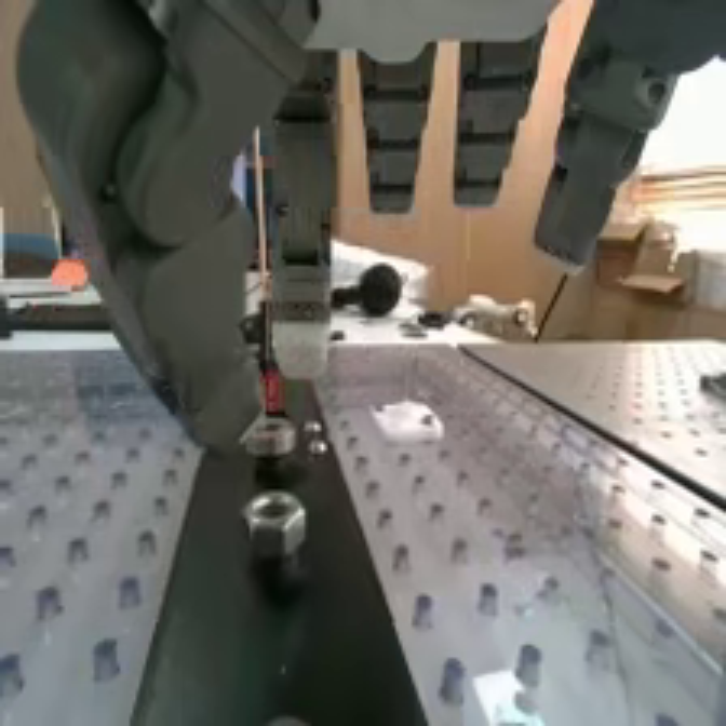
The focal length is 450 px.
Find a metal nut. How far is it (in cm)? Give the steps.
Pixel: (277, 520)
Opposite edges: (251, 531), (305, 518)
Size in pixels = √((305 − 251)² + (531 − 518)²) = 56 px
Real size ≈ 1.7 cm
Distance from the camera = focal length × real size ÷ size in pixels = 450 × 1.7 ÷ 56 = 13.7 cm
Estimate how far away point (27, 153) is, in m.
2.285
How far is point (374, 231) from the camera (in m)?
2.619
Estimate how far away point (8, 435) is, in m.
0.257
